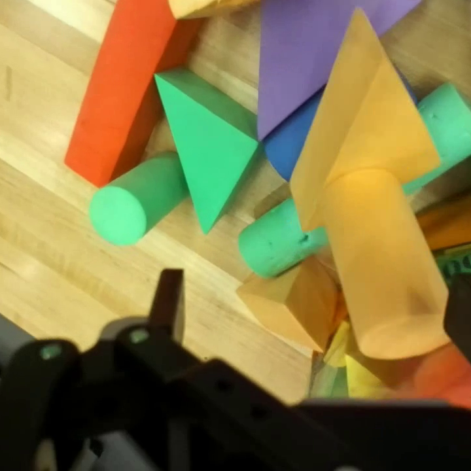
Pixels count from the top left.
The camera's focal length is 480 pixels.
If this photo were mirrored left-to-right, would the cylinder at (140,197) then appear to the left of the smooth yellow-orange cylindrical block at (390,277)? No
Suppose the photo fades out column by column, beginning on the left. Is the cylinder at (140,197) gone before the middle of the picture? Yes
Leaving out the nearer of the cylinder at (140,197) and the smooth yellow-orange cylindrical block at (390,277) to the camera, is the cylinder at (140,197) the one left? Yes
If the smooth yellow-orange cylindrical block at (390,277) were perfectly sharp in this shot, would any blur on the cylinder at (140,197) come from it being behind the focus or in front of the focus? Behind the focus
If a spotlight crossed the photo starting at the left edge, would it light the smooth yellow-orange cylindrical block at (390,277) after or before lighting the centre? After
